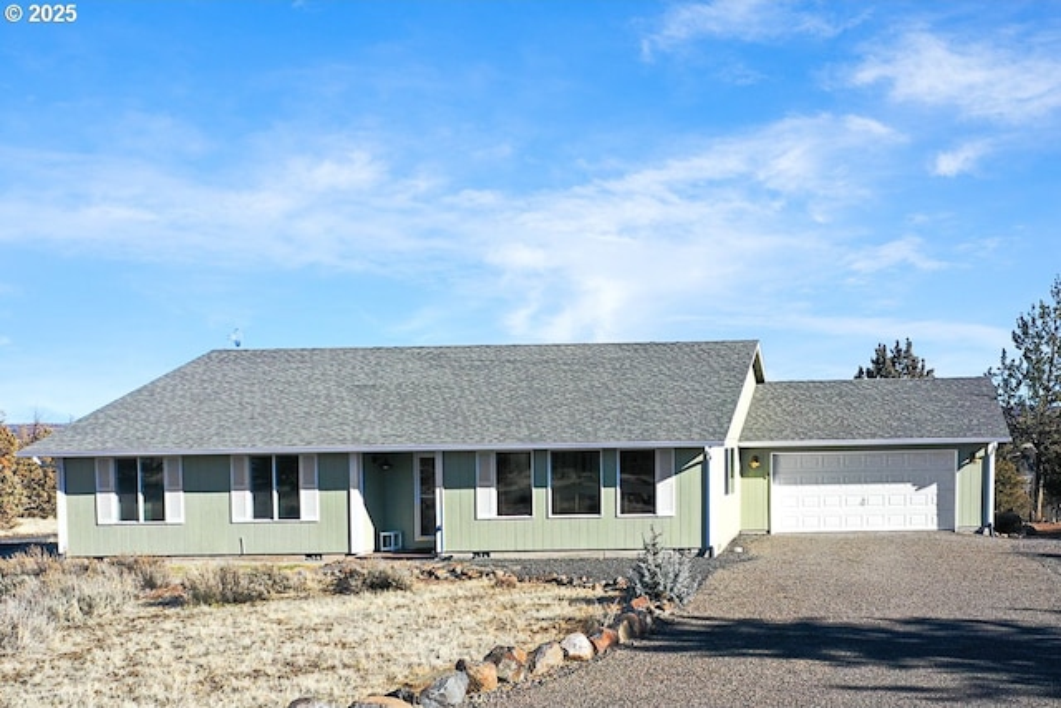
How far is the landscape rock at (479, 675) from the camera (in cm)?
864.8
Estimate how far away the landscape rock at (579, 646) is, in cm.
971.9
